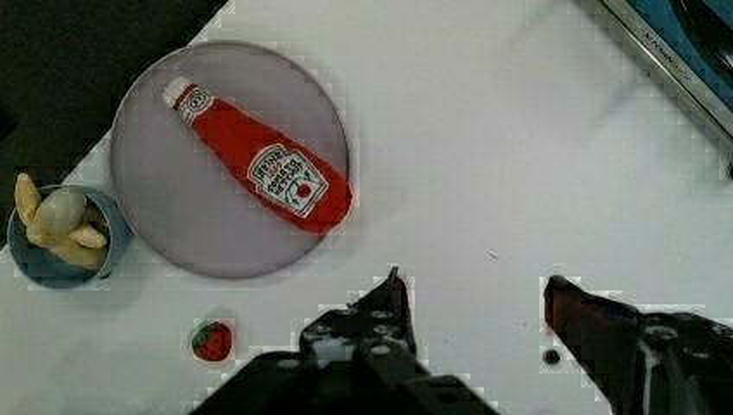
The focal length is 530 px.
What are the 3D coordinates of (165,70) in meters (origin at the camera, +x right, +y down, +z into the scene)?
(-0.214, -0.135, 0.547)

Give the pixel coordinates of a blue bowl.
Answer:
(44,267)

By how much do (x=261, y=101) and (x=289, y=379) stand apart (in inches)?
18.70

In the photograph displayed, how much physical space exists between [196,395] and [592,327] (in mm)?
521

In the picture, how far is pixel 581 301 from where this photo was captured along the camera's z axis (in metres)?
0.15

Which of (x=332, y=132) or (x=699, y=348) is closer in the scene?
(x=699, y=348)

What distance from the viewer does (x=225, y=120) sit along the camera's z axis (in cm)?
51.8

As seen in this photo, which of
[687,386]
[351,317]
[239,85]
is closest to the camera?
[687,386]

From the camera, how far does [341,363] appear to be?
111 millimetres

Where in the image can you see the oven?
[682, 52]

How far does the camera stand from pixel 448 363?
0.57 m

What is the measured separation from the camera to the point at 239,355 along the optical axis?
0.57 metres

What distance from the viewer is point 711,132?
0.58 m

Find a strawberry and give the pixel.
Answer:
(211, 339)

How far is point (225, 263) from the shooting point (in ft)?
1.83

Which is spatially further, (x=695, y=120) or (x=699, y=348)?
(x=695, y=120)

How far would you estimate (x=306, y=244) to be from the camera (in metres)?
0.56

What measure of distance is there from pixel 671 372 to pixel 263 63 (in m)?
0.51

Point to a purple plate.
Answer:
[163, 217]

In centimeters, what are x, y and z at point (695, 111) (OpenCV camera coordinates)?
(35.0, -9.8, 58.3)

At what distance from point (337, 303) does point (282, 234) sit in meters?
0.10

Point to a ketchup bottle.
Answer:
(260, 177)
